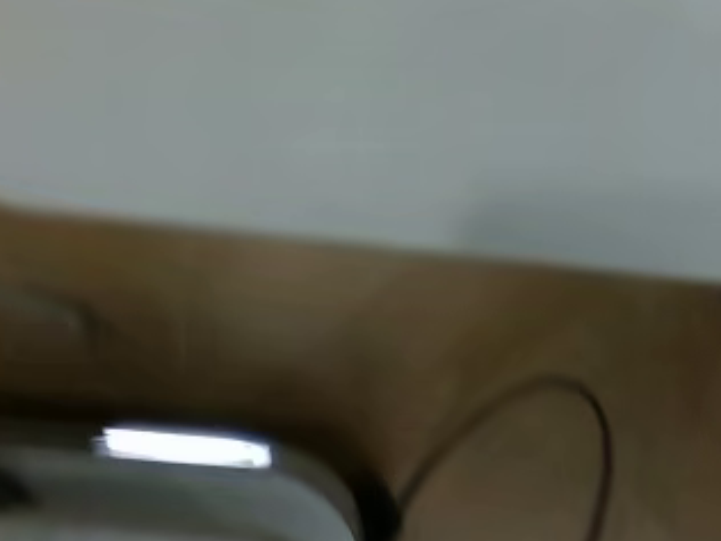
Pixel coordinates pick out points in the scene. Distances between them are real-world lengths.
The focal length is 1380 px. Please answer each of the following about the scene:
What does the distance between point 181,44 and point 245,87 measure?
22 millimetres

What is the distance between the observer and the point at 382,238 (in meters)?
0.406

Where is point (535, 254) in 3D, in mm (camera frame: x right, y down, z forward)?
(51, -5, 406)

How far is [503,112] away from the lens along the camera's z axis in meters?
0.401

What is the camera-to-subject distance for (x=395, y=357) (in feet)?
2.524

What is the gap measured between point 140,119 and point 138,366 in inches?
15.10

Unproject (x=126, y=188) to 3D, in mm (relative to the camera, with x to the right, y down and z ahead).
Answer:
(-68, -24, 405)

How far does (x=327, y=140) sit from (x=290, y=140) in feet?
0.035

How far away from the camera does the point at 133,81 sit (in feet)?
1.316

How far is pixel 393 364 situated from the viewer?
77.0 cm

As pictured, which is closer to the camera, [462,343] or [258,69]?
[258,69]

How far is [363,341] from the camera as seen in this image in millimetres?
766

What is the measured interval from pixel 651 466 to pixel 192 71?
47.1cm

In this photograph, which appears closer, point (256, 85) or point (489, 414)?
point (256, 85)

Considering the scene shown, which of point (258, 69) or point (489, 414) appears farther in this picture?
point (489, 414)

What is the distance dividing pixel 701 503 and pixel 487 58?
18.22 inches

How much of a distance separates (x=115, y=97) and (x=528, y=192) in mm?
122

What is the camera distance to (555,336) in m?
0.769

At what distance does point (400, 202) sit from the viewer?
0.404 m

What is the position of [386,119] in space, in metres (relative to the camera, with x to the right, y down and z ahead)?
(0.008, -0.044, 0.402)

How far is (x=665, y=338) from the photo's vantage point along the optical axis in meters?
0.771
